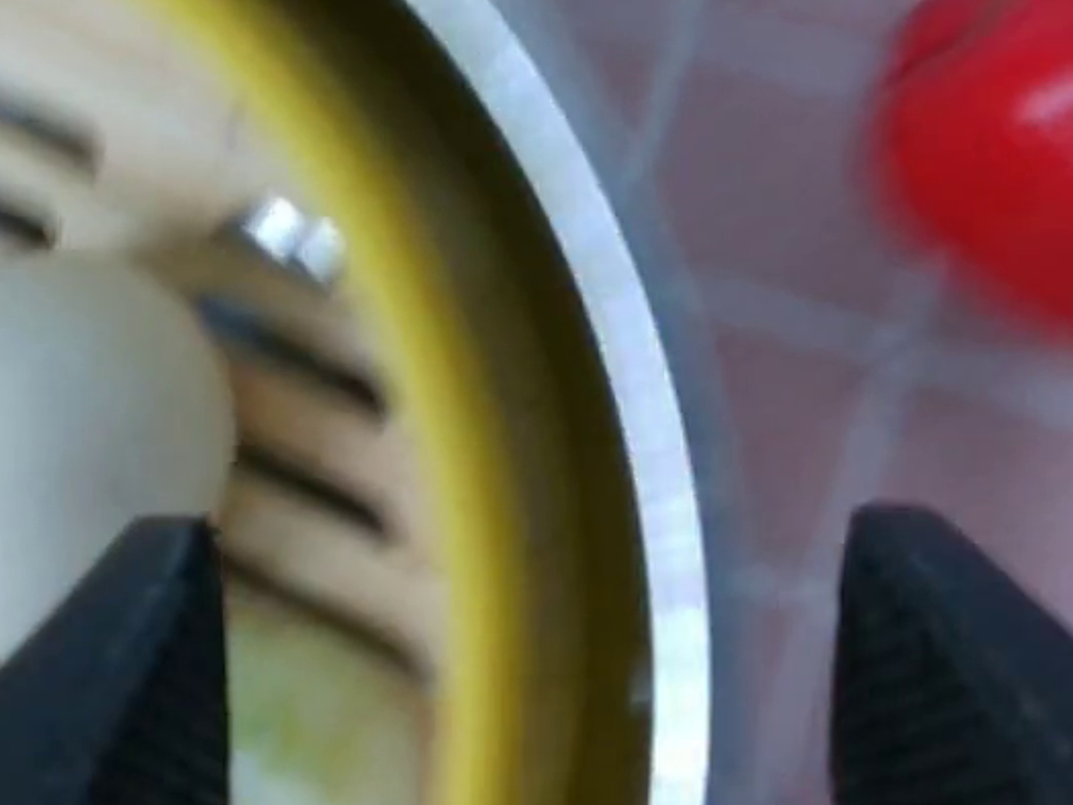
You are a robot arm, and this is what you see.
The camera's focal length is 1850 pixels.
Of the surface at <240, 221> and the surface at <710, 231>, the surface at <710, 231> is lower.
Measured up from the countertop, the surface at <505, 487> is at 82 millimeters.
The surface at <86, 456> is 81 millimeters above the countertop.
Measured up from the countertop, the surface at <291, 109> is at 92 millimeters.
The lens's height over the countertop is 298 millimeters.
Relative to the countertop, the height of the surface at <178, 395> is 69 millimeters.
